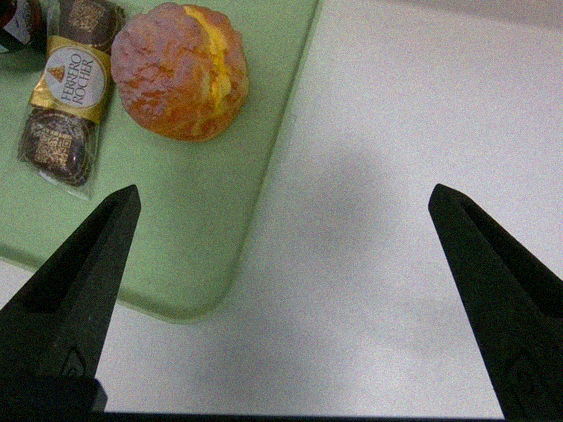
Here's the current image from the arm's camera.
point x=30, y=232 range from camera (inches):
9.4
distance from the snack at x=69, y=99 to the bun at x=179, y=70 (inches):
3.1
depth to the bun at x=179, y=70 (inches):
7.3
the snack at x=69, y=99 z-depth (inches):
8.4
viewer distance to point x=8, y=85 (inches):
9.9
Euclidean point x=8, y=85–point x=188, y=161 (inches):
5.7
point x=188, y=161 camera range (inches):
9.3
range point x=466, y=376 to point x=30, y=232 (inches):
10.9
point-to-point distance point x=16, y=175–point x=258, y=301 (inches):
7.2
